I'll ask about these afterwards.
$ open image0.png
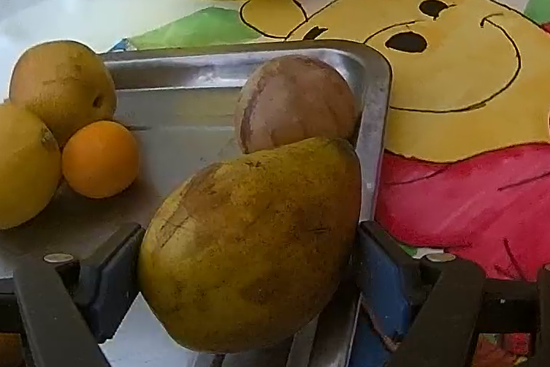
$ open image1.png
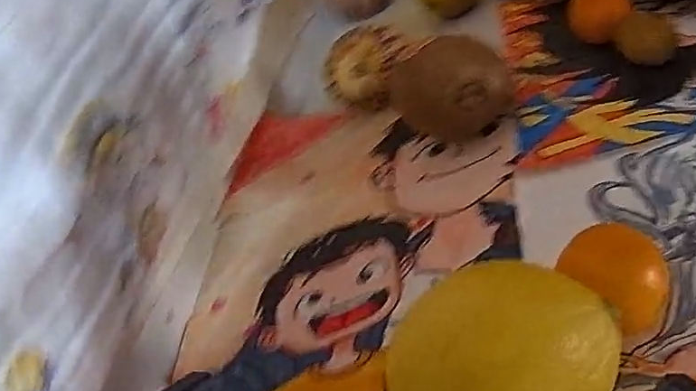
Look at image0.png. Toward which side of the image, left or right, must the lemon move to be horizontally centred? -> right
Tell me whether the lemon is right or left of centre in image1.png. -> right
